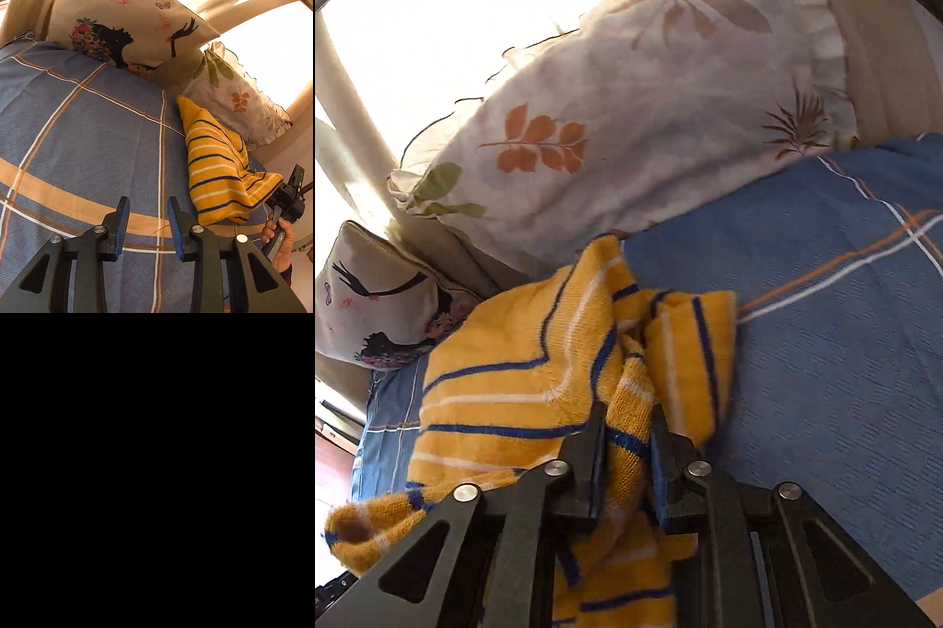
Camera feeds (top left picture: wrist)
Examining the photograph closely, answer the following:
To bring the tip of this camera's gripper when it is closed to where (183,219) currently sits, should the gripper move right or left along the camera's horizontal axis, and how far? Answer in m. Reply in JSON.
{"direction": "right", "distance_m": 0.024}

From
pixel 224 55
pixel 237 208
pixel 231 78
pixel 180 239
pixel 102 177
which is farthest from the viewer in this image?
pixel 231 78

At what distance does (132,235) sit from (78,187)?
0.08 m

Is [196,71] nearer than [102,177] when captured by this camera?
No

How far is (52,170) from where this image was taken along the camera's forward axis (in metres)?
0.14

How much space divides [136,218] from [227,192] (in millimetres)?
138

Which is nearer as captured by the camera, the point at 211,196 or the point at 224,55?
the point at 211,196

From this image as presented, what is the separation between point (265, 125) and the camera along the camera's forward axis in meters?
0.45

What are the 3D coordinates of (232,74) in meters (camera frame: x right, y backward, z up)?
(0.219, -0.333, 0.232)

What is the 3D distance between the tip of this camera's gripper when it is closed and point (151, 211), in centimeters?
6.3

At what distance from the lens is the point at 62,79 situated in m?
0.22

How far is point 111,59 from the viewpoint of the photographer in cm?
29.9

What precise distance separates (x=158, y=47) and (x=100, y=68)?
0.475ft

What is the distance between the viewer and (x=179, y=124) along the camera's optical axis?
0.34m

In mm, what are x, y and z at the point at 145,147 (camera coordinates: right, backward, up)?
(-18, -243, 15)

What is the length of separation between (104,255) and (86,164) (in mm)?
133

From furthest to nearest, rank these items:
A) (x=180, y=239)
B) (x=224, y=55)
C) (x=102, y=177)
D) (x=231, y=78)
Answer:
1. (x=231, y=78)
2. (x=224, y=55)
3. (x=102, y=177)
4. (x=180, y=239)

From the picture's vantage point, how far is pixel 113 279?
11.1 centimetres

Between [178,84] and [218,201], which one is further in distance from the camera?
[178,84]

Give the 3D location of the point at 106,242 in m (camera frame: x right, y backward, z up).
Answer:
(-0.026, -0.065, -0.045)

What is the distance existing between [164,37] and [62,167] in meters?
0.31

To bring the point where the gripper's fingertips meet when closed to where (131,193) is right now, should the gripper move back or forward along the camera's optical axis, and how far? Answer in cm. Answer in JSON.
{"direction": "forward", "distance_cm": 5.5}

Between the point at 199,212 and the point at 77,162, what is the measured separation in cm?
19.1

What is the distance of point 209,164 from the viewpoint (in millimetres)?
222

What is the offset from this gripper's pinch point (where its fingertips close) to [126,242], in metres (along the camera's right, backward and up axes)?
(-0.026, -0.015, -0.057)

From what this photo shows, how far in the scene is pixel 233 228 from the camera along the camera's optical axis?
27.0 cm

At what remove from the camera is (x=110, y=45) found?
0.26 metres
